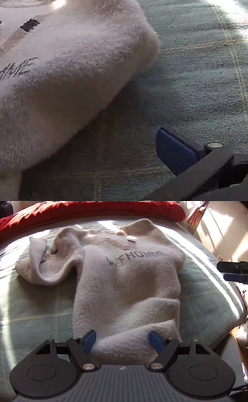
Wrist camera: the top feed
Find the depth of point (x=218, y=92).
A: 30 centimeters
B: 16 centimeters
A
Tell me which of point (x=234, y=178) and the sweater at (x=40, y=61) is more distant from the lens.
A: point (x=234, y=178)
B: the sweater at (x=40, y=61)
B
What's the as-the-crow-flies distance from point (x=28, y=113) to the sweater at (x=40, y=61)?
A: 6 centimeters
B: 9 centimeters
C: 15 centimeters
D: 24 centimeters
A
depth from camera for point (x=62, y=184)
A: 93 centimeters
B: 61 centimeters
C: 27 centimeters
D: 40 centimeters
C
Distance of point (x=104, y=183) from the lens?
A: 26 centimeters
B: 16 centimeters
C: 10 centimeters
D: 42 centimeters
A
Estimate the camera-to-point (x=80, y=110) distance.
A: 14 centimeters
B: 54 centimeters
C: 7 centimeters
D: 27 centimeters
D
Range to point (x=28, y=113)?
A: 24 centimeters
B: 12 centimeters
A
